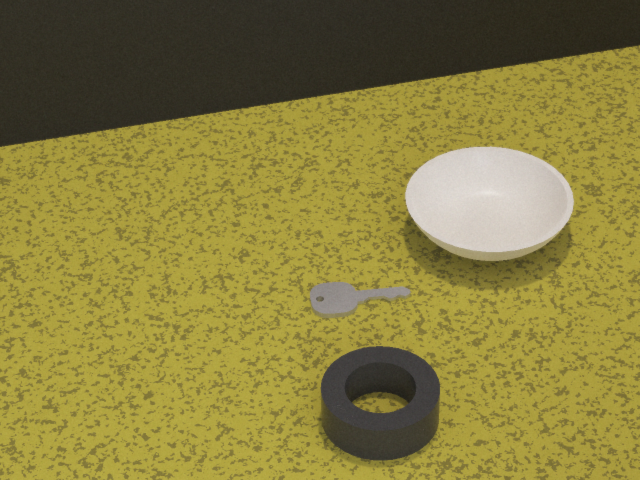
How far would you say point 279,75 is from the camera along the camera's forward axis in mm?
1000

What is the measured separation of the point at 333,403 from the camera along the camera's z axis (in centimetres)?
80.6

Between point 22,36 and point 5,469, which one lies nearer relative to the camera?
point 5,469

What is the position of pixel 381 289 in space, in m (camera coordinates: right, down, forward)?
(0.030, 0.024, 0.888)

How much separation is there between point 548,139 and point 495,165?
55 mm

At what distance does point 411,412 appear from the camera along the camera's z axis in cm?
80.1

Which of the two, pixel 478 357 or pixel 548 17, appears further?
pixel 548 17

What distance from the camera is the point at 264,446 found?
0.813 m

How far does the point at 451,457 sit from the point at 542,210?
0.562 ft

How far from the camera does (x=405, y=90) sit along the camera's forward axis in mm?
1019

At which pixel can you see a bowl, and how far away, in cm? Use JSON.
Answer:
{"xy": [489, 202], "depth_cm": 93.6}

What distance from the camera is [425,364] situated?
0.824 meters

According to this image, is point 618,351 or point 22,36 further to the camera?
point 22,36

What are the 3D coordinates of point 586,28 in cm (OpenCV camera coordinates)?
(15.1, -12.0, 103.2)

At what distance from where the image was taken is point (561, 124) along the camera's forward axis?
39.09 inches

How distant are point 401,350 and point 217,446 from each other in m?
0.095

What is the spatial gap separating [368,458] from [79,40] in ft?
0.953

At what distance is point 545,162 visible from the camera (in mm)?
931
